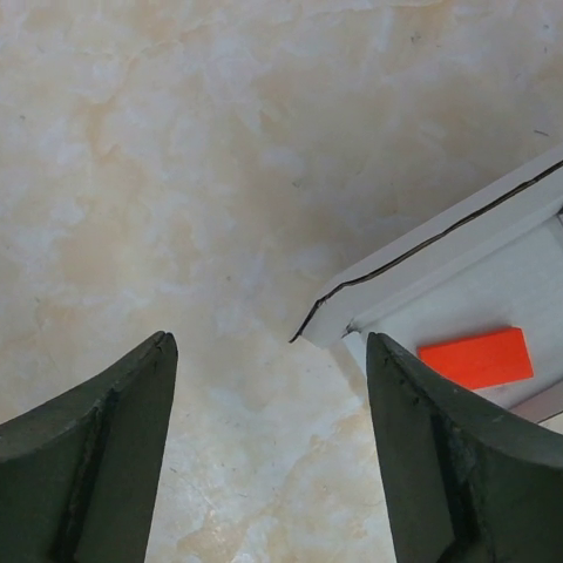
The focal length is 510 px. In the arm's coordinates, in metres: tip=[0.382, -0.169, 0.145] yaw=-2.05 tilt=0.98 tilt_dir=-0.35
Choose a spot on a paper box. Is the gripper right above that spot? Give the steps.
Paper box: at (519, 260)
Going straight down, the gripper lands at: (311, 340)
Offset right in the picture: about 0.106 m
Offset up in the picture: about 0.041 m
Picture right, in the arm's axes = (cos(yaw), sin(yaw)) = (cos(-2.05), sin(-2.05)) = (-0.461, -0.887)
Picture up, in the arm's axes = (-sin(yaw), cos(yaw)) = (0.887, -0.461)
Move = offset right * picture right + offset up * picture up = 0.106 * (-0.461, -0.887) + 0.041 * (0.887, -0.461) = (-0.012, -0.113) m
New position = tip + move = (0.382, -0.169) + (-0.012, -0.113) = (0.370, -0.282) m
Length of the move = sqrt((-0.012)^2 + (-0.113)^2) = 0.114 m
Lined up (within 0.02 m)? 0.114 >= 0.02, so no
